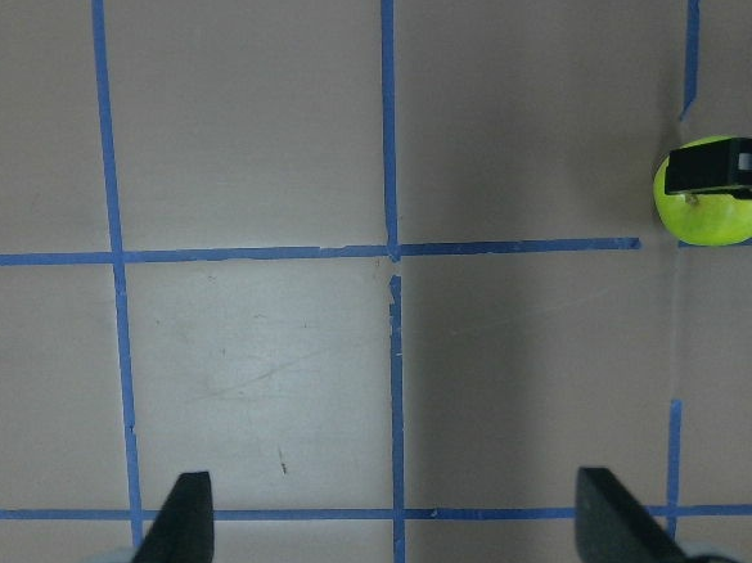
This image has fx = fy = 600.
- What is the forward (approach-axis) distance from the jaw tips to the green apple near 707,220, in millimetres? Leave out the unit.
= 286
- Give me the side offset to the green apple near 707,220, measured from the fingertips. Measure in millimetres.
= right 251
